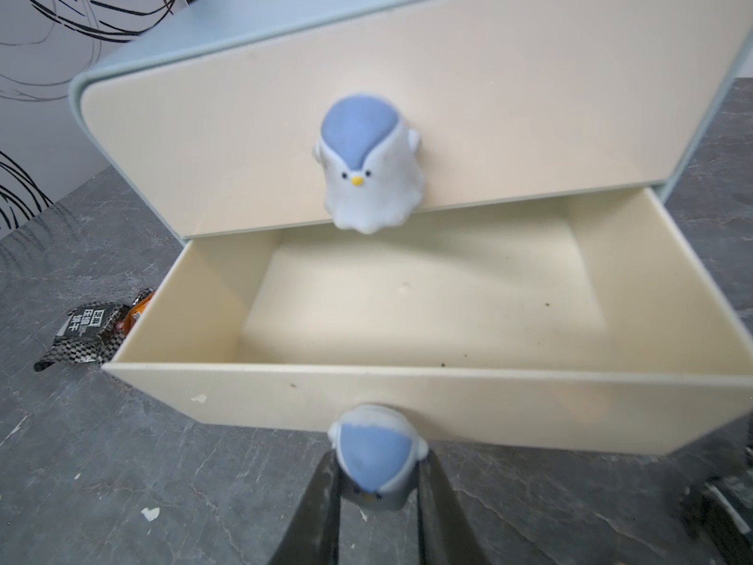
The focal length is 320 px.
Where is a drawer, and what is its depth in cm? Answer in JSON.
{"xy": [542, 322], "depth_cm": 13.0}
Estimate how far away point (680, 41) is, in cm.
6.9
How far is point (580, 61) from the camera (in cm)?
7.3
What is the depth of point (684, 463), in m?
0.141
